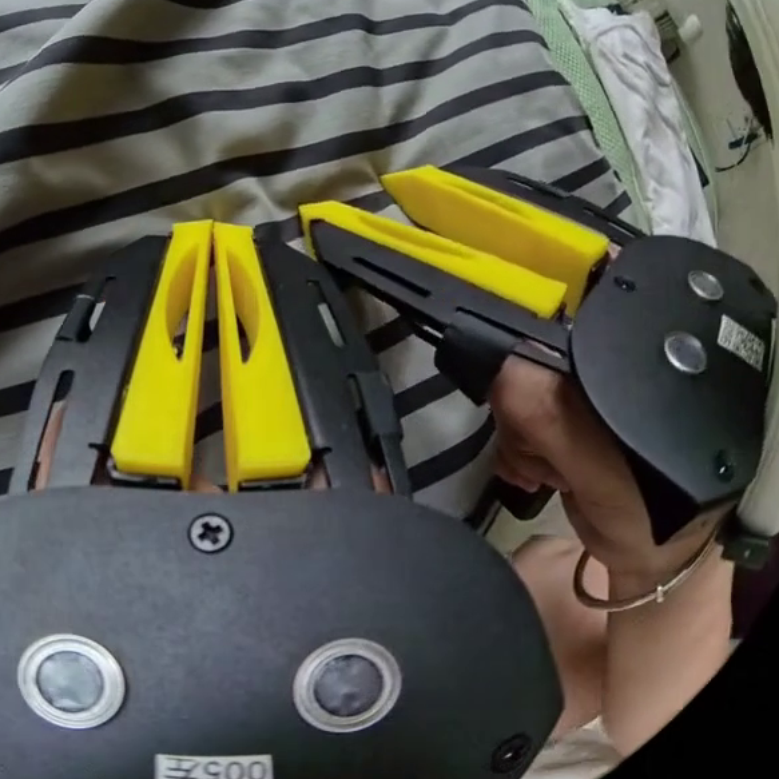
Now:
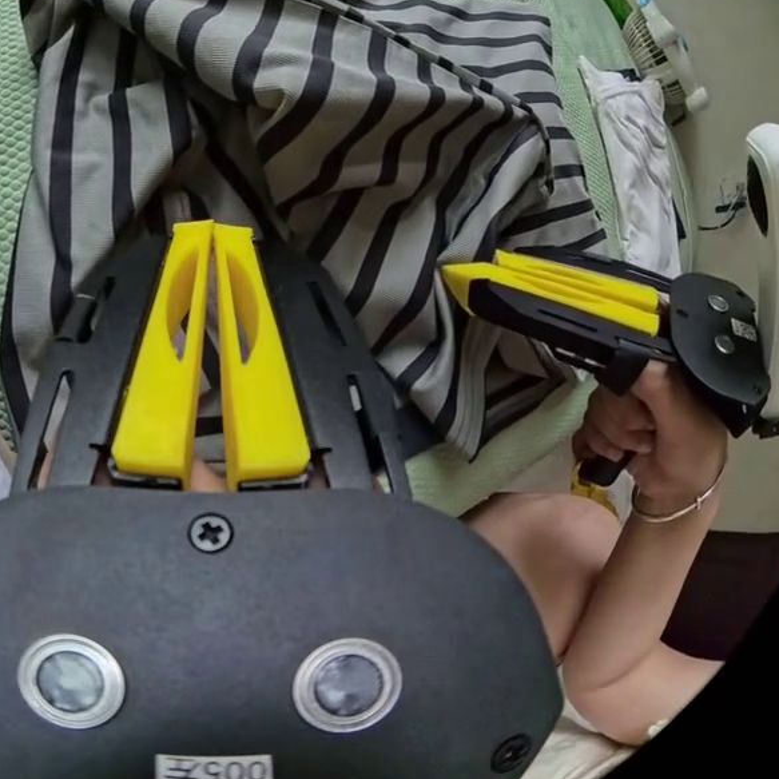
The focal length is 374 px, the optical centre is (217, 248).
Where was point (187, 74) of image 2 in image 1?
moved
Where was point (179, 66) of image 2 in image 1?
moved
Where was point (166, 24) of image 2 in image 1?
moved
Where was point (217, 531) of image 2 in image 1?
on the gripper
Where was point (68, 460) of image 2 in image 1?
on the gripper
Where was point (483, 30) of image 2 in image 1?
out of view
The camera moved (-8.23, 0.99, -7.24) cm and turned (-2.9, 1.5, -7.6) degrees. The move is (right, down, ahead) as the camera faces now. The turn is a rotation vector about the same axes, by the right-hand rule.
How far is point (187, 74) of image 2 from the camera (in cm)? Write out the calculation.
In image 1: it moved, so can't triangulate
Depth ≈ 23.5 cm
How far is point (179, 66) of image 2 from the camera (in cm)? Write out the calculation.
In image 1: it moved, so can't triangulate
Depth ≈ 23.9 cm
